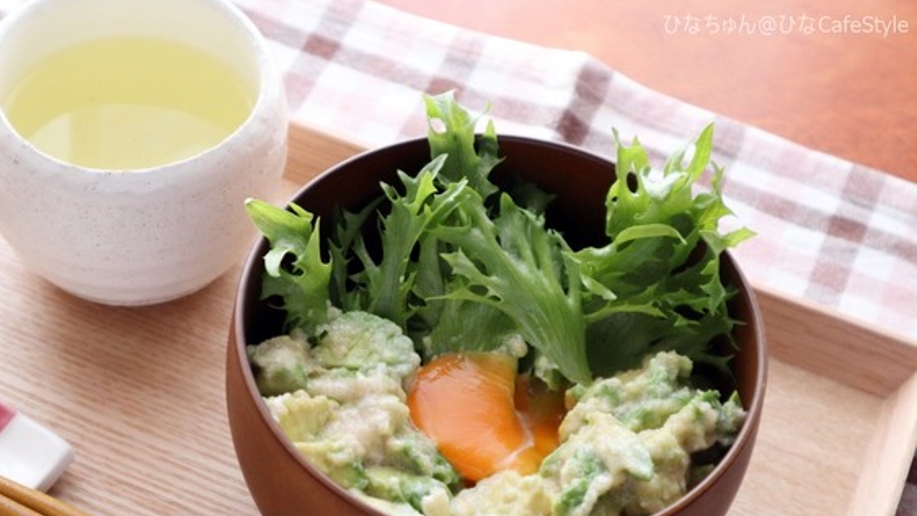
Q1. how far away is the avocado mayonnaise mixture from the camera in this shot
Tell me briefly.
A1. Roughly 0.514 metres from the viewpoint.

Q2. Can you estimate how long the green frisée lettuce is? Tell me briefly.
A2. Maybe 0.113 metres.

